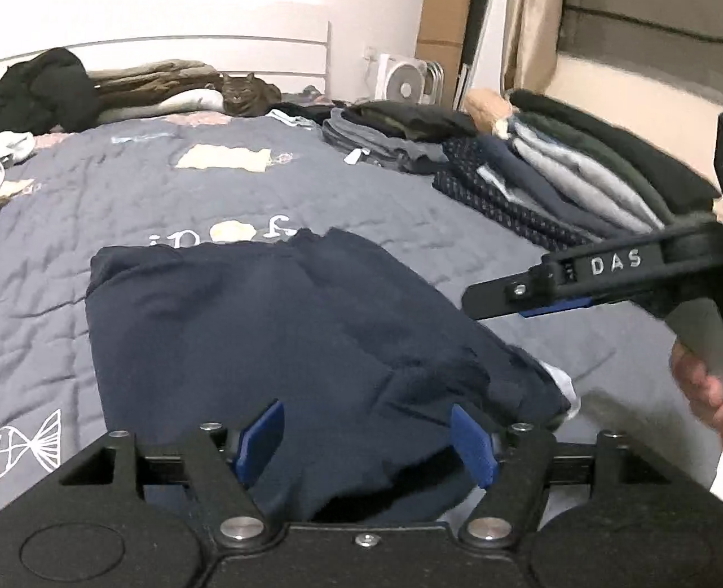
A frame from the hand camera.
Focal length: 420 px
| the point at (560,29) range from camera | 1.39 m |
| the point at (621,92) depth value | 1.27 m |
| further back: the point at (232,240) or the point at (556,22) | The point at (556,22) |
| estimated depth of the point at (436,152) | 0.82 m |
| camera distance the point at (597,30) minus the point at (237,195) | 0.71 m |
